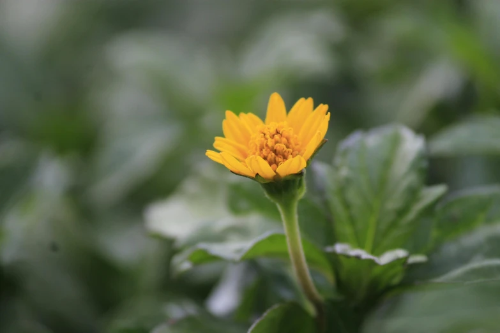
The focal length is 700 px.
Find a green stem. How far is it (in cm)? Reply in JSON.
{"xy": [301, 257], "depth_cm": 13.1}
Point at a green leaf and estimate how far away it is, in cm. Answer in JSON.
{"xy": [253, 252], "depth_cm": 13.7}
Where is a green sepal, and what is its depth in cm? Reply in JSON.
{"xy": [286, 188], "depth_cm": 12.5}
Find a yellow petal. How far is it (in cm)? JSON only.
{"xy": [313, 124], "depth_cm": 12.8}
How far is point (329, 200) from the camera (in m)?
0.15
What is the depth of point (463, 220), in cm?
14.6
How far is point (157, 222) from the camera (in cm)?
16.7
